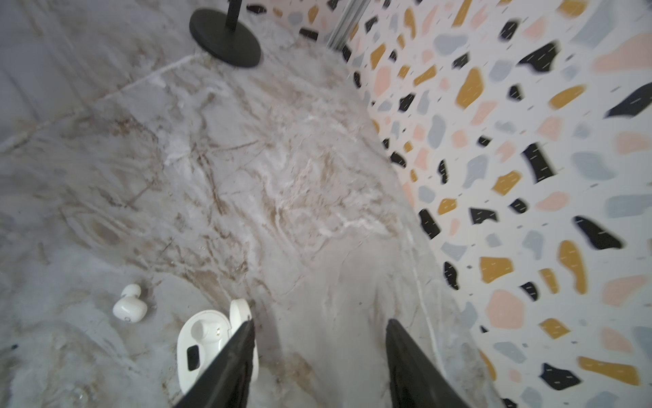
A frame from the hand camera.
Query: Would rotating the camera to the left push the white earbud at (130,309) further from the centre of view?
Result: no
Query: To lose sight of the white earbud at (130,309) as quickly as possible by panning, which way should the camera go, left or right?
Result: right
